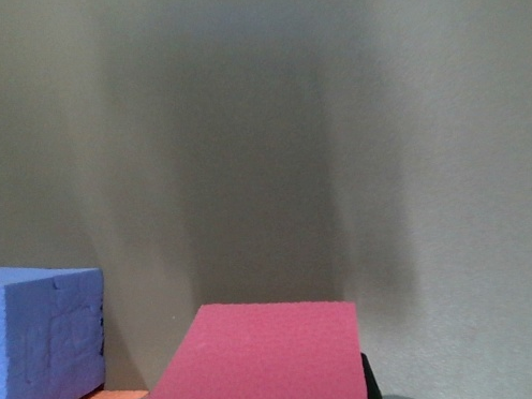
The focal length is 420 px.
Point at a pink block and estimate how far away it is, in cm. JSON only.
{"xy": [261, 390], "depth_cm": 10.8}
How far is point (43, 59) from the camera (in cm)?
21.5
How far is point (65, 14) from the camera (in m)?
0.21
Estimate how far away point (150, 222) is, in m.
0.20
